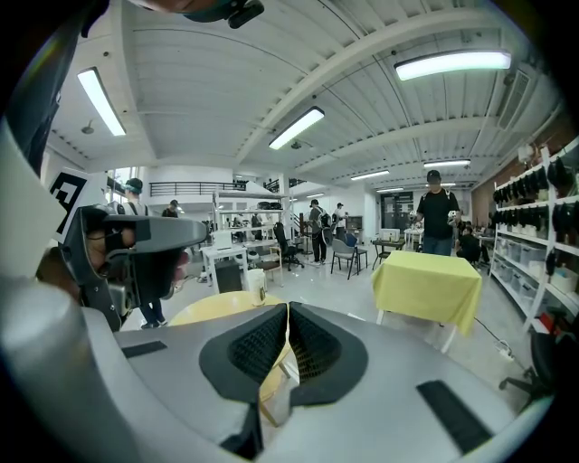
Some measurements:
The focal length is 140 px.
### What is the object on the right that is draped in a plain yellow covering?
A table

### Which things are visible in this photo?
The photo shows several people, tables, chairs, white shelves, ceiling lights and a robotic gripper.

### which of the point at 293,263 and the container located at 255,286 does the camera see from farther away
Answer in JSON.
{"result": "point at 293,263"}

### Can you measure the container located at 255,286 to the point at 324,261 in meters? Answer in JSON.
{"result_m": 3.21}

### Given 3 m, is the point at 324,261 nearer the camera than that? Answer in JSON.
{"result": false}

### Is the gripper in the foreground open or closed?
It is closed.

